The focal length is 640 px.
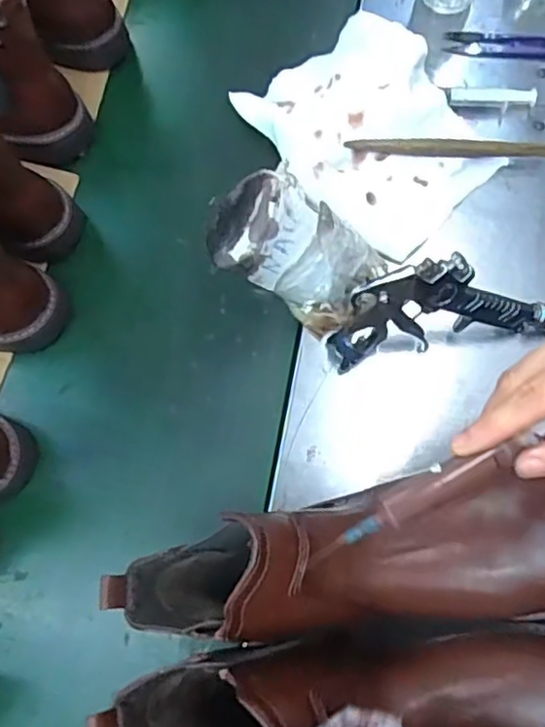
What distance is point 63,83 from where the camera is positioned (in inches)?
23.44

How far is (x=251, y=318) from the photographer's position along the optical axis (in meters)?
0.59

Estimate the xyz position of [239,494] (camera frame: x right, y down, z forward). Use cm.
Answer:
(-2.7, 11.4, 57.2)

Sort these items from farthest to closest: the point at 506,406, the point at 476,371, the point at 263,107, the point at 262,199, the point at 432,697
the point at 263,107
the point at 476,371
the point at 262,199
the point at 432,697
the point at 506,406

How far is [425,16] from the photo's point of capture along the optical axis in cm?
67.6

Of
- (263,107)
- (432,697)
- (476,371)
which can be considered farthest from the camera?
(263,107)

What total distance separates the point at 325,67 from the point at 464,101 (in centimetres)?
14.6

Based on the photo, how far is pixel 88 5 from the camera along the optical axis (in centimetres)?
62.6

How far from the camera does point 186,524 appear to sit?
57.0cm

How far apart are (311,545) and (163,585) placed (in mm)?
125

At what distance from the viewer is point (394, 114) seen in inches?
23.34

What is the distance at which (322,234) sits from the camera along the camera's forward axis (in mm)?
485

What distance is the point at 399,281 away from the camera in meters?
0.48

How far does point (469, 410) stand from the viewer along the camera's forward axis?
546 millimetres

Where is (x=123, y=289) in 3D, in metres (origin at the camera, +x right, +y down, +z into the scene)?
(-0.141, -0.072, 0.619)

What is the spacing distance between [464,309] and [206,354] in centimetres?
23.8

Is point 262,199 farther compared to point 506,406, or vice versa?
point 262,199

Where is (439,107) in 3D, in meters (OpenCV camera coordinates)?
(0.163, -0.251, 0.601)

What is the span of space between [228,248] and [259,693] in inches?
11.61

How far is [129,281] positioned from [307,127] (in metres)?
0.23

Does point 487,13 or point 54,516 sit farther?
point 487,13

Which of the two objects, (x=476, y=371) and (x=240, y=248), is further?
(x=476, y=371)

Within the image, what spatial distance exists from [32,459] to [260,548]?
1.106ft
